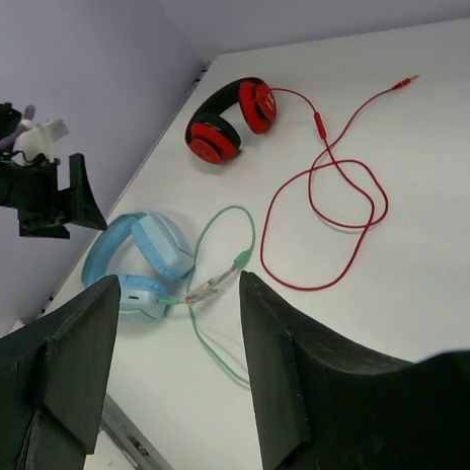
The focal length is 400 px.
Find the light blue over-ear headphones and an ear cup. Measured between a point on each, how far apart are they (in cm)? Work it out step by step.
Light blue over-ear headphones: pixel (161, 241), depth: about 56.3 cm
Ear cup: pixel (257, 104), depth: about 61.3 cm
Offset in the image plane: about 25.3 cm
Depth offset = 61.3 - 56.3 = 5.0 cm
Distance = sqrt(offset in the image plane^2 + depth offset^2) = sqrt(25.3^2 + 5.0^2) = 25.8 cm
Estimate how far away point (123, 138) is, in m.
0.890
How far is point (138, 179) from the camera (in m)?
0.846
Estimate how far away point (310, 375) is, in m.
0.061
